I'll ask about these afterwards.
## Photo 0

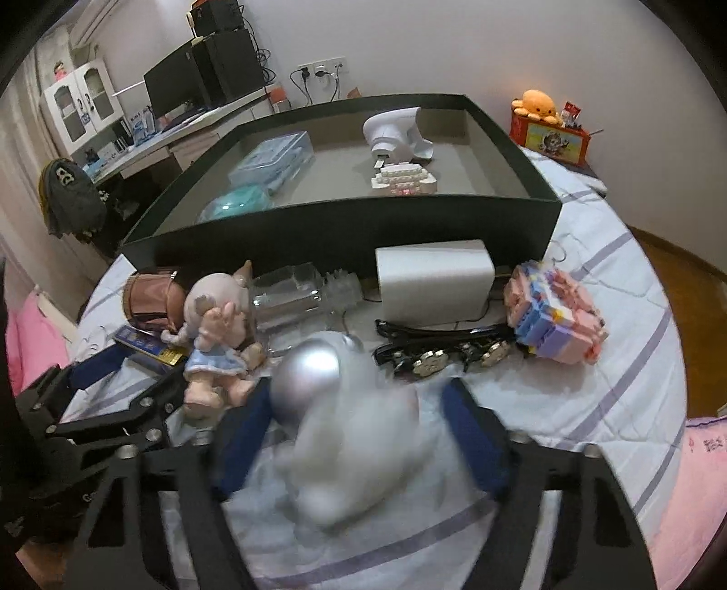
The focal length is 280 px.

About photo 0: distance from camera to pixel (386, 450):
8 cm
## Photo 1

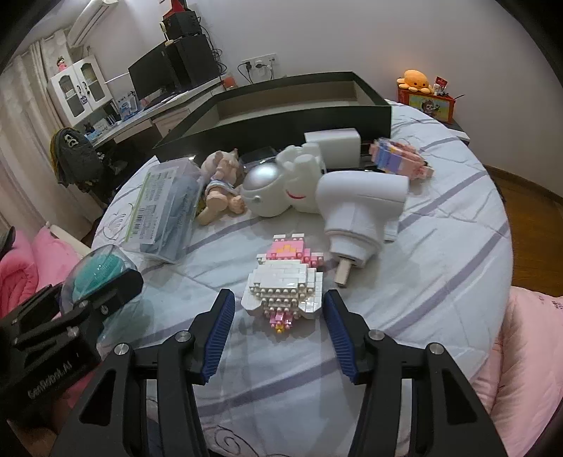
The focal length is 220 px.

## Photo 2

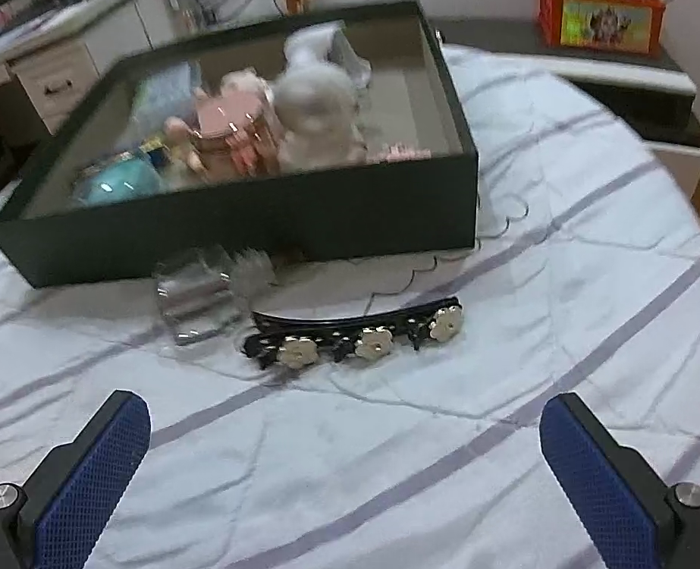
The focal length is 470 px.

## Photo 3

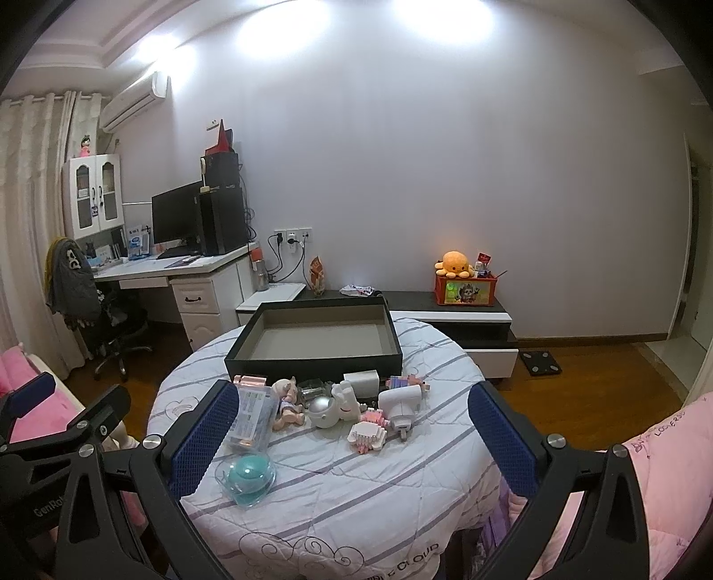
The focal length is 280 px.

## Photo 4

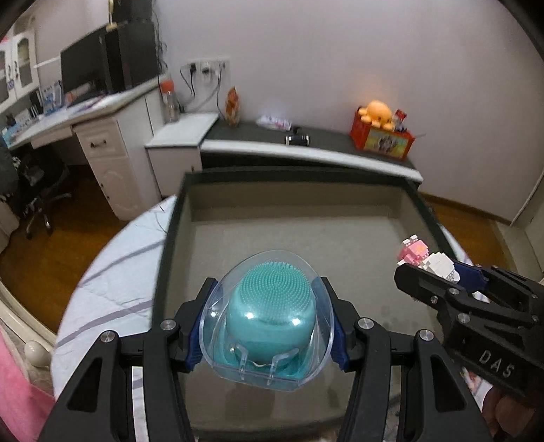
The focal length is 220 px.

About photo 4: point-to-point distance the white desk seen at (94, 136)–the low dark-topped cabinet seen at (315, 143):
108 cm
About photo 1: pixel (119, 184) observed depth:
147 cm
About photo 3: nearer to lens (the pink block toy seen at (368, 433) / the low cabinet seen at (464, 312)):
The pink block toy
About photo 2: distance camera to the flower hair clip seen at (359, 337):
19 cm
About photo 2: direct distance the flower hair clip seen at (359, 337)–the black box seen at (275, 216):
7 cm
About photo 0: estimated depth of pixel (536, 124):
72 cm
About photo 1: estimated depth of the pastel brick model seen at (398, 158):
15 cm
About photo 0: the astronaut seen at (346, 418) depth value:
8 cm
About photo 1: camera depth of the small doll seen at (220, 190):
18 cm
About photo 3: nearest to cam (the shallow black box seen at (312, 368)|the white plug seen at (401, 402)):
The white plug
